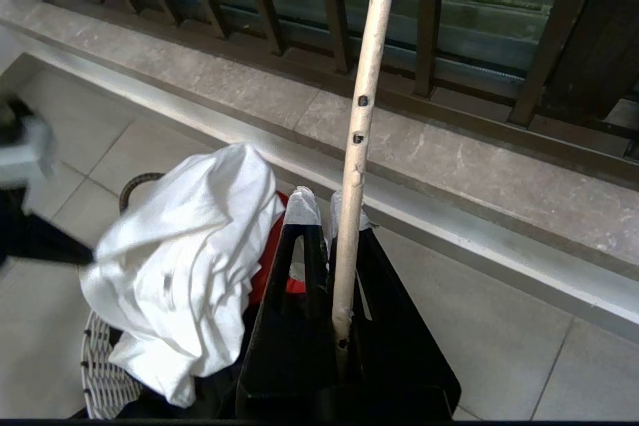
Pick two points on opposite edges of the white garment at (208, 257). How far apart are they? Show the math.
Actual size ≈ 28.0 cm
Opposite edges: (109, 357), (274, 192)
Size in the image = sqrt((274 - 109)^2 + (357 - 192)^2) = 233 px
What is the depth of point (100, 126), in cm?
120.7
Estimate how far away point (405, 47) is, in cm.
55.7
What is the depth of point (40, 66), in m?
1.427
